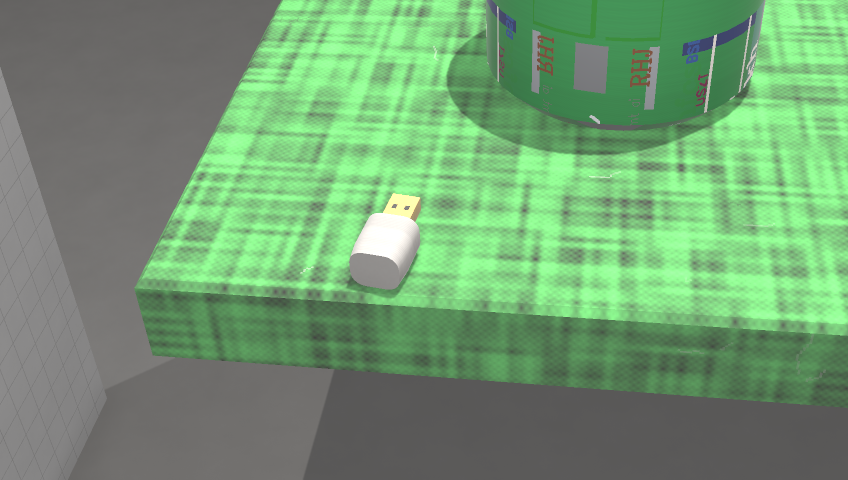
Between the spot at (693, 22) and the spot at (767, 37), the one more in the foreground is the spot at (693, 22).
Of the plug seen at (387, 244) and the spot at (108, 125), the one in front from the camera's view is the plug seen at (387, 244).
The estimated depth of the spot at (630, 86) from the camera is 33.9 centimetres.
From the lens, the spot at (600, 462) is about 106.6 centimetres away.
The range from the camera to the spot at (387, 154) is 35.2 centimetres.
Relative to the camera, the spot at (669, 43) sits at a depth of 33.1 centimetres.
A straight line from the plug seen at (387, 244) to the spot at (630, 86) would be 9.4 centimetres long.
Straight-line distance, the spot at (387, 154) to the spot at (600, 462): 77.2 centimetres.
